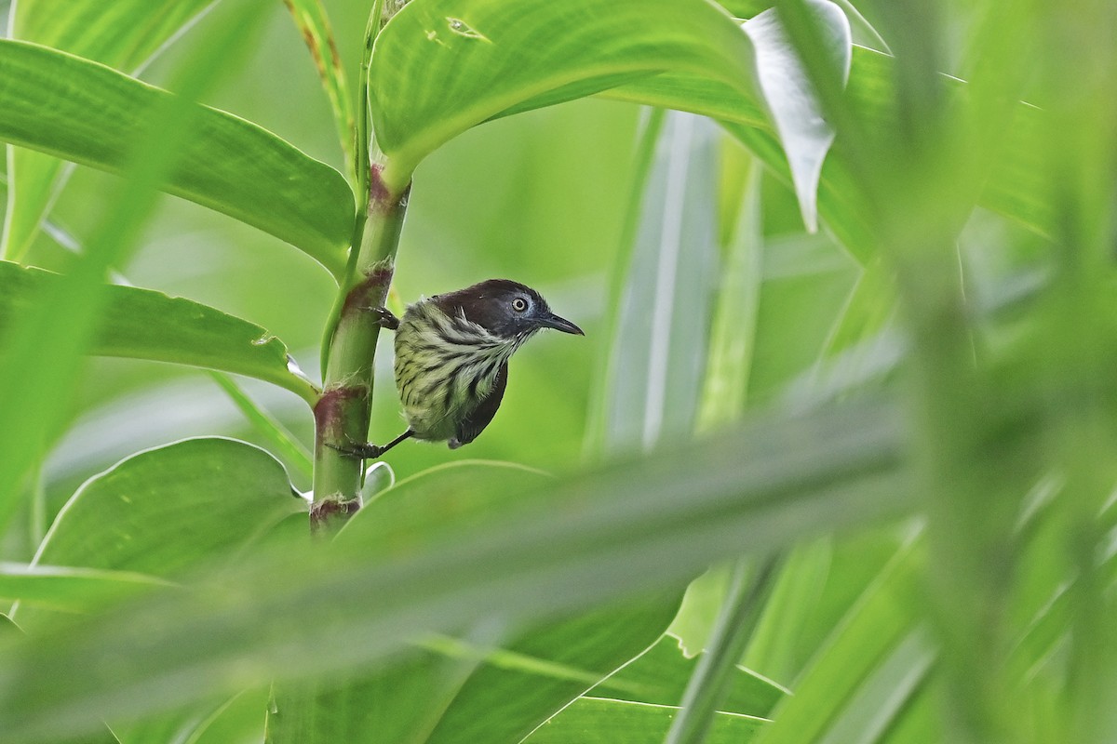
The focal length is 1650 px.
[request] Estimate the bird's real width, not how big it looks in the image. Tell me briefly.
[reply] Around 4.5 centimetres, I'd say.
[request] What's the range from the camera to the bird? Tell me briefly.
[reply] Approximately 46.8 centimetres.
